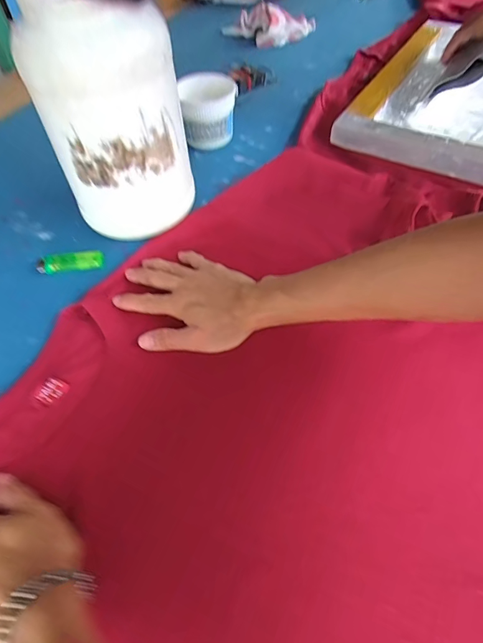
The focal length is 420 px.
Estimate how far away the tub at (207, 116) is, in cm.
64.3
